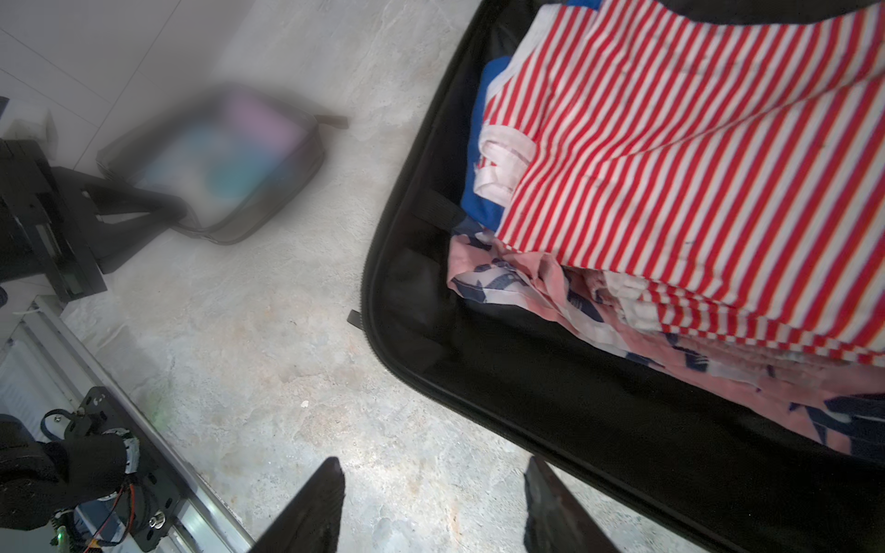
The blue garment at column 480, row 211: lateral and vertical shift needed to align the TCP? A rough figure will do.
right: 5 cm, up: 3 cm
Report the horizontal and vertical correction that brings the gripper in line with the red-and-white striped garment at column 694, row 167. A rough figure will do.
right: 18 cm, up: 7 cm
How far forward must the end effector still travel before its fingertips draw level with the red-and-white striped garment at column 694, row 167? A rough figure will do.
about 15 cm
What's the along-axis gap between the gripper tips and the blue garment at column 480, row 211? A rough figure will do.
about 20 cm
